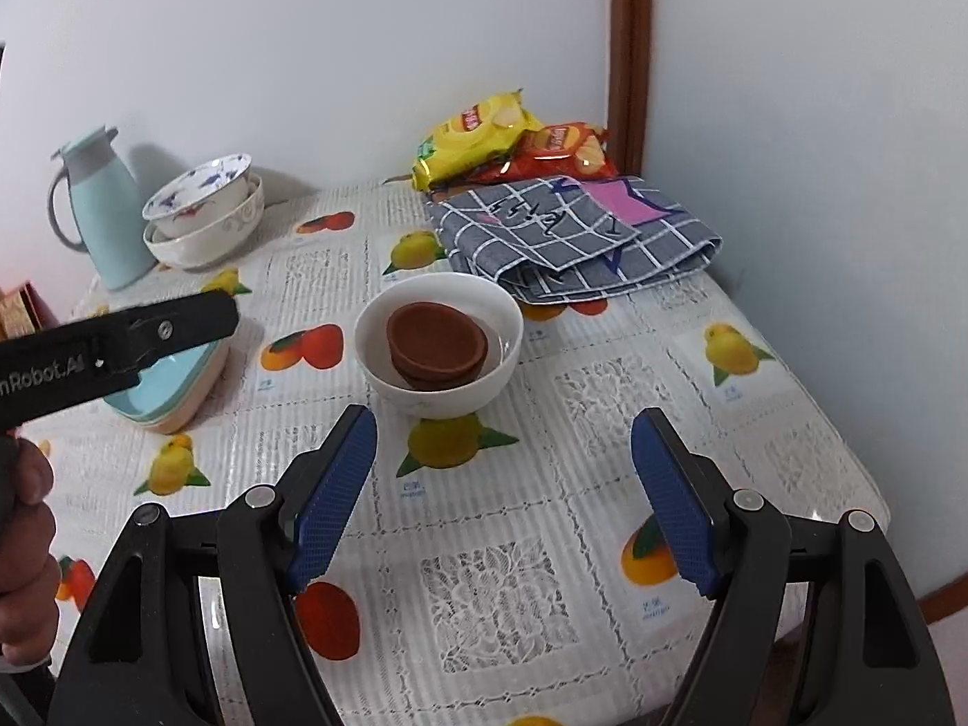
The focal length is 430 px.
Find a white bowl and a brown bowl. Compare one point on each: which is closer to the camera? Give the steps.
White bowl: at (478, 296), depth ≈ 33.7 cm
Brown bowl: at (435, 347), depth ≈ 29.8 cm
Comparison: 29.8 < 33.7
Closer: brown bowl
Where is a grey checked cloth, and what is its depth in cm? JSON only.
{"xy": [555, 240], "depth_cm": 42.2}
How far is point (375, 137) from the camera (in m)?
0.612
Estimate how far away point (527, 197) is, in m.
0.463
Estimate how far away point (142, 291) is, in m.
0.444
